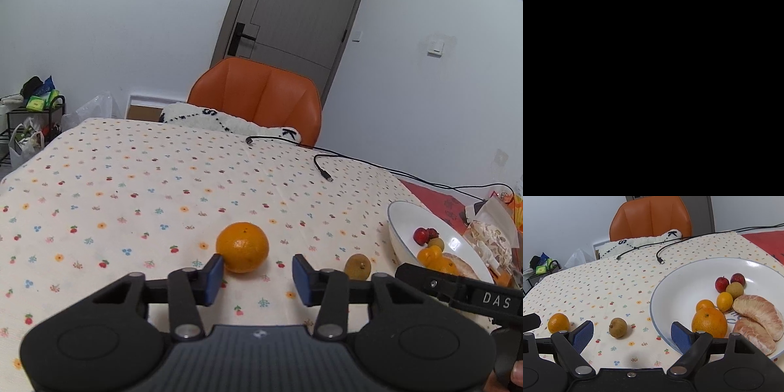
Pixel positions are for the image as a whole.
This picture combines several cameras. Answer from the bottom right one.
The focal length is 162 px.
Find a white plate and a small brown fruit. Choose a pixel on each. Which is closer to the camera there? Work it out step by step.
White plate: at (683, 276), depth ≈ 25.0 cm
Small brown fruit: at (617, 327), depth ≈ 20.9 cm
Compare the depths: 20.9 < 25.0
Closer to the camera: small brown fruit
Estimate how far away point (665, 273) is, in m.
0.335
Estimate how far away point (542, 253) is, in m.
1.728
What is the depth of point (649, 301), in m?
0.269
